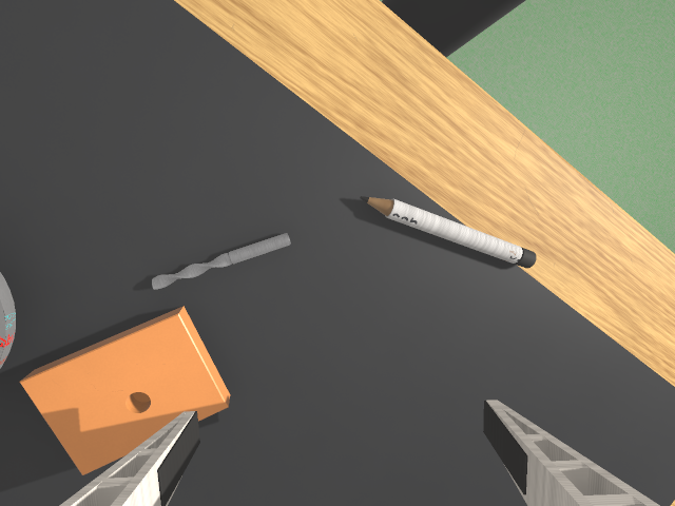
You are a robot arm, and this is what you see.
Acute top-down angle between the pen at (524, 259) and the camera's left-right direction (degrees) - 20°
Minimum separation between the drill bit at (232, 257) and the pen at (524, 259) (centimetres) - 4cm
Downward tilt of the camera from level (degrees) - 75°
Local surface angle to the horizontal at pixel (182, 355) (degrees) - 0°
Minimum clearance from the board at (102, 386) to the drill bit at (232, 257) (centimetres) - 1cm
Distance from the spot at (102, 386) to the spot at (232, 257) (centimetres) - 8cm
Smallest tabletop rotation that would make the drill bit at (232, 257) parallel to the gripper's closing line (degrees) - 15°
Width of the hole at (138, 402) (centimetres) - 1cm
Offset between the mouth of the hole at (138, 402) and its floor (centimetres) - 1cm
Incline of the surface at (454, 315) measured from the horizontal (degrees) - 0°
